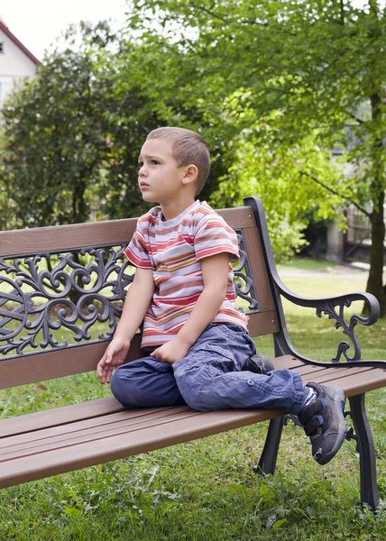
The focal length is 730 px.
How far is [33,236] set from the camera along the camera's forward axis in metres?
2.81

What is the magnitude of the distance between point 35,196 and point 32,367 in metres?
9.95

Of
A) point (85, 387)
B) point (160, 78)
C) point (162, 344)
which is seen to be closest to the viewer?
point (162, 344)

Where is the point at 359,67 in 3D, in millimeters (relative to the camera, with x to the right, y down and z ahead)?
(1969, -2407, 8633)

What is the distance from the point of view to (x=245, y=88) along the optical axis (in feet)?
30.5

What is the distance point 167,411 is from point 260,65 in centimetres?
734

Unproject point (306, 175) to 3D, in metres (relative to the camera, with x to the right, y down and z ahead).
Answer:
(1.93, -1.62, 12.45)

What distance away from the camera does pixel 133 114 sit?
11898mm

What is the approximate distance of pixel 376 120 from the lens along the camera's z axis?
9867mm

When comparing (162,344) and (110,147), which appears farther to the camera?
(110,147)

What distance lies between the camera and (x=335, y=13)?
29.8 ft

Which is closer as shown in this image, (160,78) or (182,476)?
(182,476)

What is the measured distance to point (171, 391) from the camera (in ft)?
8.71

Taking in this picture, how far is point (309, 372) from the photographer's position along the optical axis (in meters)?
3.00

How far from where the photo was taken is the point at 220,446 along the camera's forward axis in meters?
3.70

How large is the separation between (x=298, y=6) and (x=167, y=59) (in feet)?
6.70

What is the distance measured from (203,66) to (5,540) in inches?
305

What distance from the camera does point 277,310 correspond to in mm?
3436

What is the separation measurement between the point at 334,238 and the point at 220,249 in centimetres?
2531

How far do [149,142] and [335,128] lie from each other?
7713 millimetres

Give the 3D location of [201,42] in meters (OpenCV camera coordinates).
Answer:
(0.12, -3.11, 9.96)

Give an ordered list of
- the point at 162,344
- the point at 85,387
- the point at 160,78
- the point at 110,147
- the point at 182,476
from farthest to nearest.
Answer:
the point at 110,147 > the point at 160,78 > the point at 85,387 > the point at 182,476 > the point at 162,344

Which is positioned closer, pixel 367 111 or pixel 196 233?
pixel 196 233
